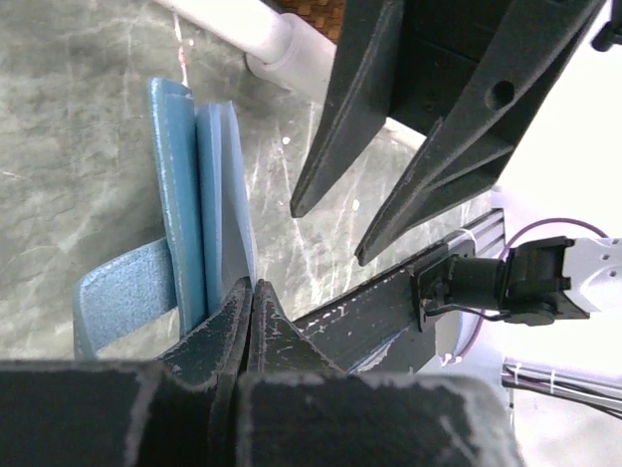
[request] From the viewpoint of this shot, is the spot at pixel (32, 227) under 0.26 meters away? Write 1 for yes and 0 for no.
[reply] 1
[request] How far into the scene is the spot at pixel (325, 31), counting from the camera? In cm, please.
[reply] 33.3 centimeters.
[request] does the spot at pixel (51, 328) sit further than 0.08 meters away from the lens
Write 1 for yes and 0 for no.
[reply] 1
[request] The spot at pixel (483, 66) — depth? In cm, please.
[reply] 15.0 centimeters.
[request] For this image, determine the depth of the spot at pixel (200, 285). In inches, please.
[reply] 4.4 inches.
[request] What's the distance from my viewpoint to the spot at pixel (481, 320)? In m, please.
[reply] 0.670 meters.
